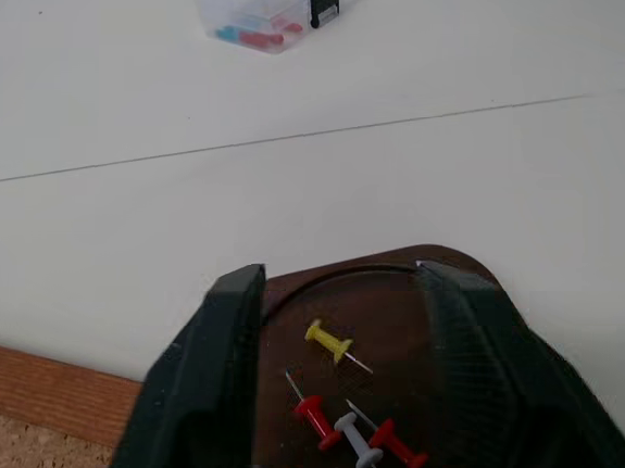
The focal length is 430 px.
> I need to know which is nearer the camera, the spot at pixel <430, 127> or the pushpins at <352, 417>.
the pushpins at <352, 417>
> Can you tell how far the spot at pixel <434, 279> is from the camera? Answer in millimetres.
92 mm
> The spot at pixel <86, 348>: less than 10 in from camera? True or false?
true
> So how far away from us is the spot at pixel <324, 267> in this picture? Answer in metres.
0.163 m
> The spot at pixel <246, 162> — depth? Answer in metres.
0.221 m
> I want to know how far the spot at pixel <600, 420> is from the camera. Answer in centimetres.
6.2 cm
